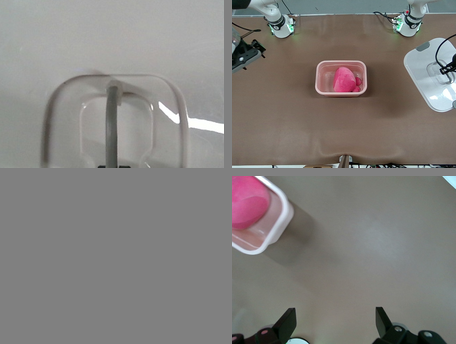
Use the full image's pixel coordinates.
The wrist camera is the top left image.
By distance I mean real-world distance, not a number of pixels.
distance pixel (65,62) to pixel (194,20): 9.3 cm
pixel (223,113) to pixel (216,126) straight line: 1.1 cm
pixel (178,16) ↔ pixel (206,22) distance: 2.0 cm
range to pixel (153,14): 17.7 cm
